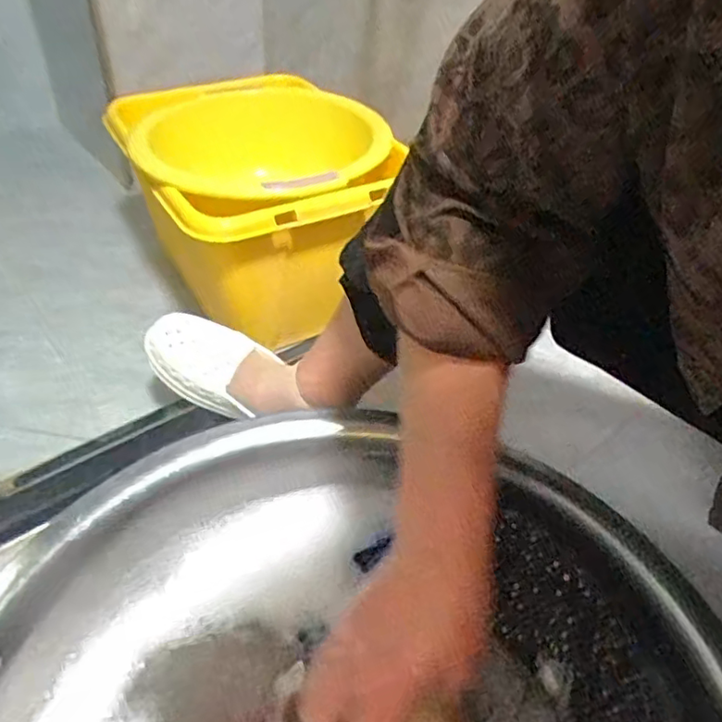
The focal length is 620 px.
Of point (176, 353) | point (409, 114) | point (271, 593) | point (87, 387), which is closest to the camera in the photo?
point (271, 593)

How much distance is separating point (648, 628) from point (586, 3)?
1.289 ft

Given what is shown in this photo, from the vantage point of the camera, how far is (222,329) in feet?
2.287

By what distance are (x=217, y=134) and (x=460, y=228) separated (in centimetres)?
63.7

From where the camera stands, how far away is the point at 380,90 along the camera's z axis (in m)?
1.044

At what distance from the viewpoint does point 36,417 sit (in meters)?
0.761

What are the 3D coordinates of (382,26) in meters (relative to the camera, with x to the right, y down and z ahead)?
(0.032, -0.499, 0.922)

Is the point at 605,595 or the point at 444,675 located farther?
the point at 605,595

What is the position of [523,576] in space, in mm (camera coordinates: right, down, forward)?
(116, 154, 443)

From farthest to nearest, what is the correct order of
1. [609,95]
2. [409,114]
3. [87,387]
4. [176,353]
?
[409,114]
[87,387]
[176,353]
[609,95]

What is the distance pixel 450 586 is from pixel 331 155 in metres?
0.823

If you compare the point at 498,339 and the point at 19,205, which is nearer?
the point at 498,339

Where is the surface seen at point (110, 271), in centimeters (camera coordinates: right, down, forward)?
(-44.6, -15.9, 110.2)

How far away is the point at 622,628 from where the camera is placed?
0.430 metres

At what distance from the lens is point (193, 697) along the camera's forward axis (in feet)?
1.580

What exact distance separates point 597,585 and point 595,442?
1.193 feet

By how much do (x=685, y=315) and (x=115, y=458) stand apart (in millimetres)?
585

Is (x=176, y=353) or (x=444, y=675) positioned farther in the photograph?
(x=176, y=353)

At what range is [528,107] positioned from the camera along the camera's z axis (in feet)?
0.871

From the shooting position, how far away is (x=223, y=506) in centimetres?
57.4

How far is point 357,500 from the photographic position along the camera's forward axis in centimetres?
60.1

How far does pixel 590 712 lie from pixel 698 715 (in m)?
0.066

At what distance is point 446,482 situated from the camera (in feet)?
1.145
